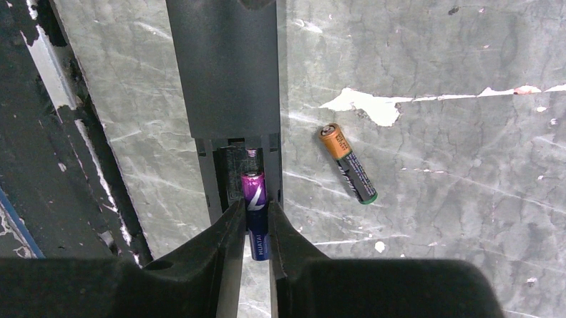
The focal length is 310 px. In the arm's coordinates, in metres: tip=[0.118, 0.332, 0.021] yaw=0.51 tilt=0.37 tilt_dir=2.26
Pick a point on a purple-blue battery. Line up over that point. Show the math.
Purple-blue battery: at (255, 208)
Going straight down, the gripper lands at: (256, 209)
Offset right in the image ≈ 0.000 m
Offset up in the image ≈ 0.002 m
Image right, in the arm's axes = (cos(yaw), sin(yaw)) = (cos(0.51), sin(0.51)) = (0.873, 0.488)
Image up, in the arm's axes = (-sin(yaw), cos(yaw)) = (-0.488, 0.873)
Move = offset right * image right + offset up * image up = 0.000 * (0.873, 0.488) + 0.002 * (-0.488, 0.873) = (-0.001, 0.002) m
Target = tip + move = (0.118, 0.332) + (-0.001, 0.002) = (0.117, 0.334) m
Distance to move = sqrt((-0.001)^2 + 0.002^2) = 0.002 m
Lined up already (within 0.02 m)? 0.002 < 0.02, so yes
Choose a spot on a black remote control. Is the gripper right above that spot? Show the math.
Black remote control: at (223, 64)
Going straight down, the gripper lands at: (256, 209)
Offset right in the image ≈ -0.011 m
Offset up in the image ≈ 0.067 m
Image right, in the arm's axes = (cos(yaw), sin(yaw)) = (cos(0.51), sin(0.51)) = (0.873, 0.488)
Image up, in the arm's axes = (-sin(yaw), cos(yaw)) = (-0.488, 0.873)
Move = offset right * image right + offset up * image up = -0.011 * (0.873, 0.488) + 0.067 * (-0.488, 0.873) = (-0.042, 0.053) m
Target = tip + move = (0.118, 0.332) + (-0.042, 0.053) = (0.076, 0.385) m
Distance to move = sqrt((-0.042)^2 + 0.053^2) = 0.068 m
Lined up (within 0.02 m)? 0.068 >= 0.02, so no
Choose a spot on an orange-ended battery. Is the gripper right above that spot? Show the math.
Orange-ended battery: at (348, 163)
Going straight down, the gripper lands at: (256, 209)
Offset right in the image ≈ 0.041 m
Offset up in the image ≈ 0.024 m
Image right, in the arm's axes = (cos(yaw), sin(yaw)) = (cos(0.51), sin(0.51)) = (0.873, 0.488)
Image up, in the arm's axes = (-sin(yaw), cos(yaw)) = (-0.488, 0.873)
Move = offset right * image right + offset up * image up = 0.041 * (0.873, 0.488) + 0.024 * (-0.488, 0.873) = (0.024, 0.041) m
Target = tip + move = (0.118, 0.332) + (0.024, 0.041) = (0.142, 0.373) m
Distance to move = sqrt(0.024^2 + 0.041^2) = 0.048 m
Lined up (within 0.02 m)? 0.048 >= 0.02, so no
